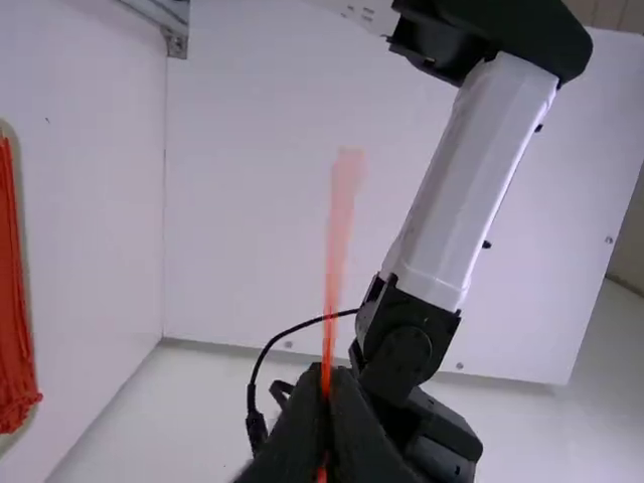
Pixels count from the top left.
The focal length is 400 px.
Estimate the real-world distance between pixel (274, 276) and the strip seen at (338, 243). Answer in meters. about 0.163 m
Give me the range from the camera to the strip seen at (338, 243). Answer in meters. about 0.861 m
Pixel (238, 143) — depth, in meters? about 0.797 m
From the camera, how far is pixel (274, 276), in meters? about 0.884 m
